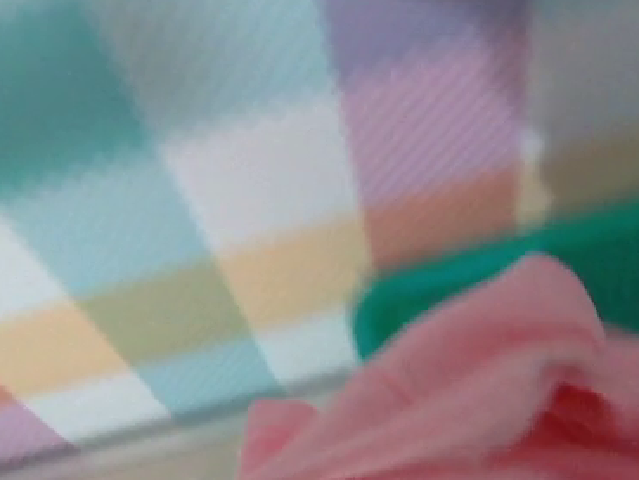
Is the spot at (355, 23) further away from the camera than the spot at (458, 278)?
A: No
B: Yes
A
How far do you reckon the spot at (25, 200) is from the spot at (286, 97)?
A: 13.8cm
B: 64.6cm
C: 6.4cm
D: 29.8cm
A
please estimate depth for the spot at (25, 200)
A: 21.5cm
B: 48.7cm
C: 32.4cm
C
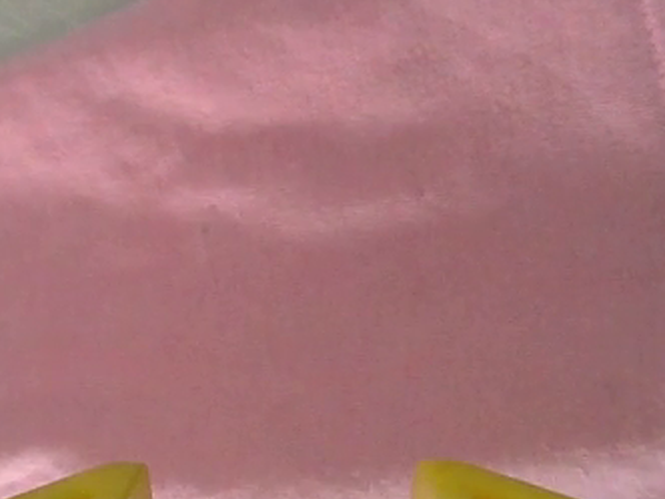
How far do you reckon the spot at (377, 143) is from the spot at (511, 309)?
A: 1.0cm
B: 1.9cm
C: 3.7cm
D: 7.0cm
C
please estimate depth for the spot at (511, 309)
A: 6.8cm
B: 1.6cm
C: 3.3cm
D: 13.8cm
D
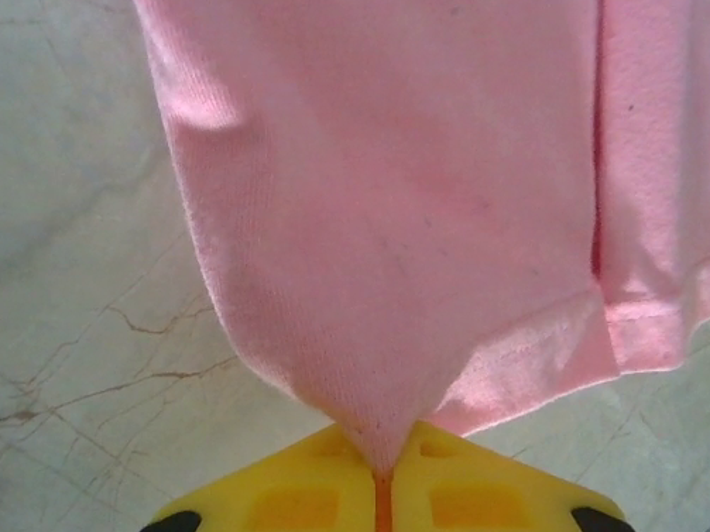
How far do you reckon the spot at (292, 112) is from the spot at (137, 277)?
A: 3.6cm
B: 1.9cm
A
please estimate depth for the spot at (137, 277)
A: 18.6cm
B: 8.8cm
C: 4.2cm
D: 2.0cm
B
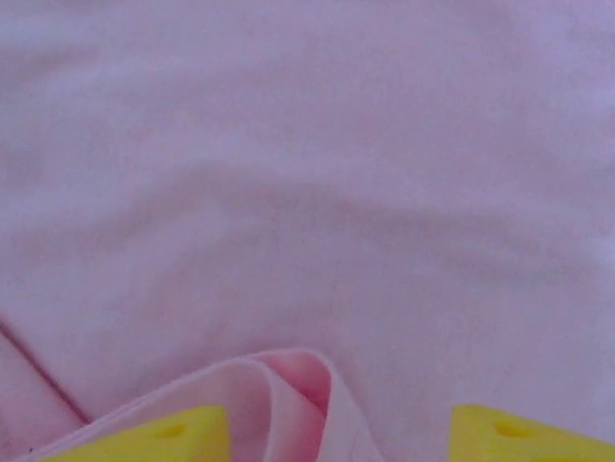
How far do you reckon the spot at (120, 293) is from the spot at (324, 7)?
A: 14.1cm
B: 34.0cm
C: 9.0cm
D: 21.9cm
C
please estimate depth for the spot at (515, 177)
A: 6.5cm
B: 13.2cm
B
